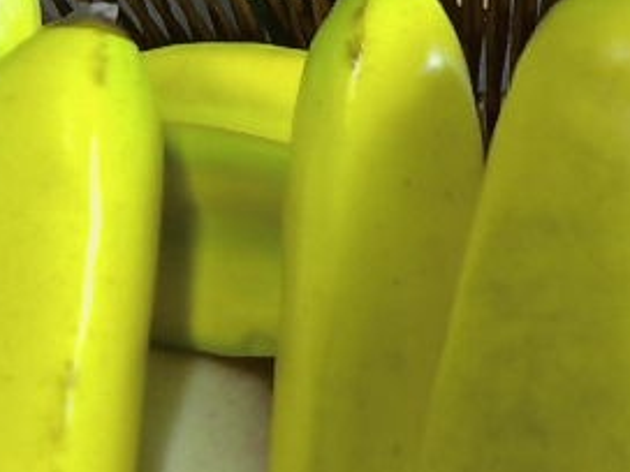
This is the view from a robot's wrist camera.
the depth at point [167, 436] (cm)? Roughly is fine. Answer: 22 cm
how far apart point [545, 163] and point [209, 295]
Measure in cm. Roughly is fine. Answer: 9 cm
How far does point [545, 163] lie from the point of view of this shot (cm)? Roughly is fine. Answer: 16 cm
Please report the distance between the lens and point [209, 295]. Measure in cm. Roughly is fine. Answer: 22 cm
Please estimate how far point [348, 158] lies from point [415, 343]. Measure in cm. Roughly is fine. Answer: 3 cm
If you measured straight from point [167, 436] to point [552, 454] with a ruler, what would you get (cm)? Roughly is fine. Answer: 9 cm
What's the camera depth reading for point [348, 158] (cm)? Roughly is fine. Answer: 18 cm
